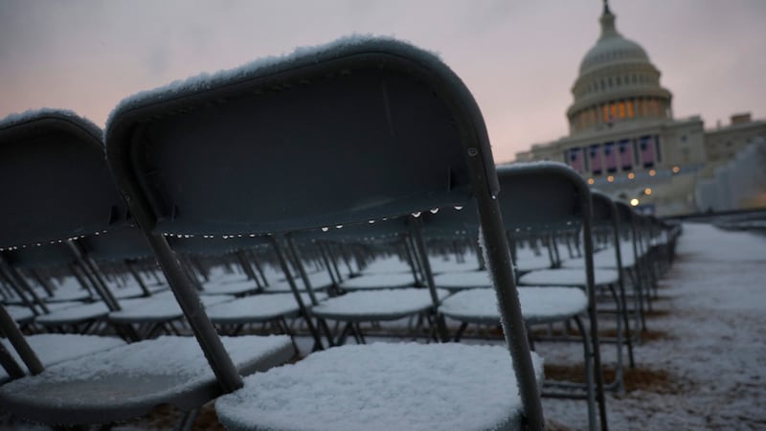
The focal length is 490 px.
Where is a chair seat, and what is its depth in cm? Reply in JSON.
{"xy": [529, 299], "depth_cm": 133.0}
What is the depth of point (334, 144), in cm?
61.1
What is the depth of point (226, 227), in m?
0.688
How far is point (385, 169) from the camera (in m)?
0.606
